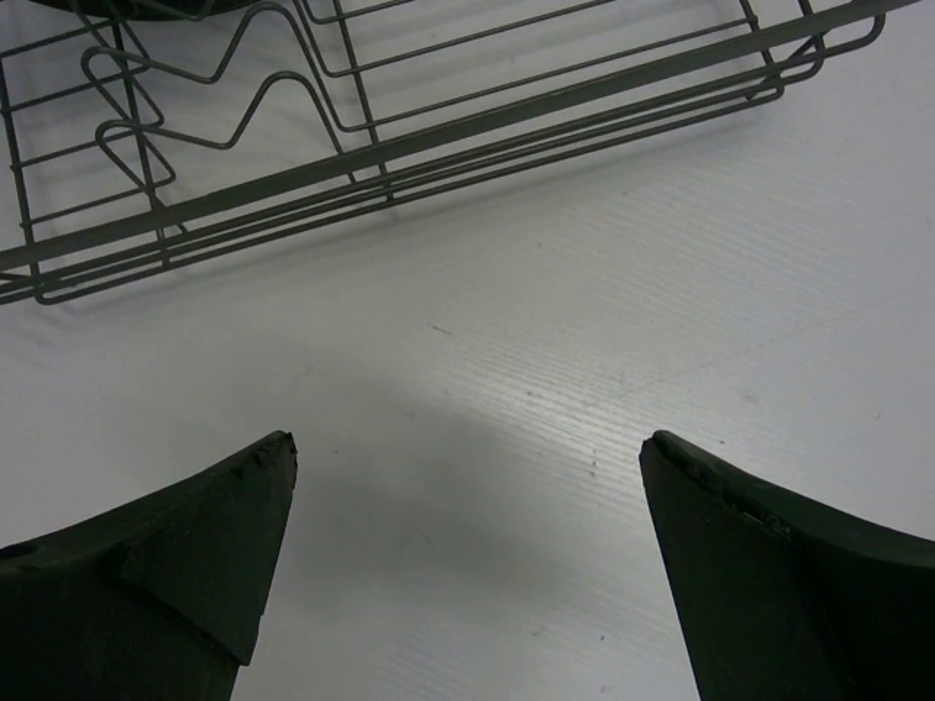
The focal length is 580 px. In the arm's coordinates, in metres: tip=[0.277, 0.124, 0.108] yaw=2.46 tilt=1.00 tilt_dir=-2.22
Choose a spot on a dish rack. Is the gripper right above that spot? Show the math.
Dish rack: at (358, 108)
Where the gripper would land: (482, 445)
Offset right in the image ≈ -0.061 m
Offset up in the image ≈ 0.170 m
Image right, in the arm's axes = (cos(yaw), sin(yaw)) = (cos(2.46), sin(2.46)) = (-0.777, 0.630)
Image up, in the arm's axes = (-sin(yaw), cos(yaw)) = (-0.630, -0.777)
Move = offset right × image right + offset up × image up = -0.061 × (-0.777, 0.630) + 0.170 × (-0.630, -0.777) = (-0.060, -0.171) m
Goal = tip + move = (0.277, 0.124) + (-0.060, -0.171) = (0.217, -0.047) m
Length of the move = √((-0.060)² + (-0.171)²) = 0.181 m
Lined up (within 0.02 m)? 0.181 ≥ 0.02, so no
